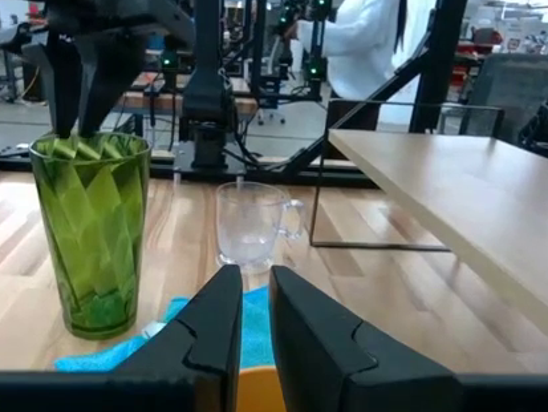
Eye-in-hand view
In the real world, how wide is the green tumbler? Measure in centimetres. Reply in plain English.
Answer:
The estimated width of the green tumbler is 7.2 cm.
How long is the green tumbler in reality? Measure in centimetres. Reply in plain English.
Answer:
Measured along its longest side, the green tumbler is about 16.6 cm.
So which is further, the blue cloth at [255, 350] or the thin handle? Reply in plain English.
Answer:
Looking at the blue cloth at [255, 350] and the thin handle, the one further back is the thin handle.
